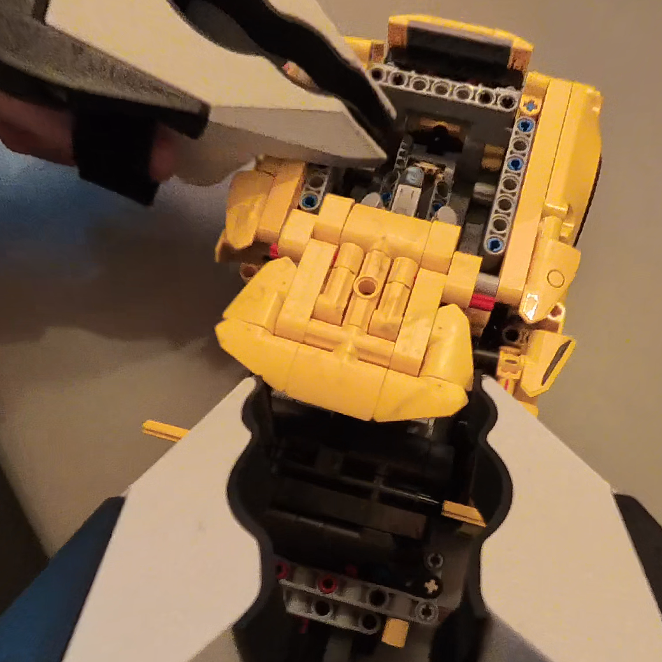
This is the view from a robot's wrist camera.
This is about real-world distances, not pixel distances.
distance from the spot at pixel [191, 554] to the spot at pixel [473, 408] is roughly 0.076 metres
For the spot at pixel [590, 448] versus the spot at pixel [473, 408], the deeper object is the spot at pixel [590, 448].
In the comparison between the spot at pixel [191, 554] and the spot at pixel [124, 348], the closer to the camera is the spot at pixel [191, 554].
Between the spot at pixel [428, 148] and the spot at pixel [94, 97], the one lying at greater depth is the spot at pixel [428, 148].
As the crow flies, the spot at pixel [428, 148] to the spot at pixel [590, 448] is 0.131 metres.
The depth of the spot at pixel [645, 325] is 0.207 metres.
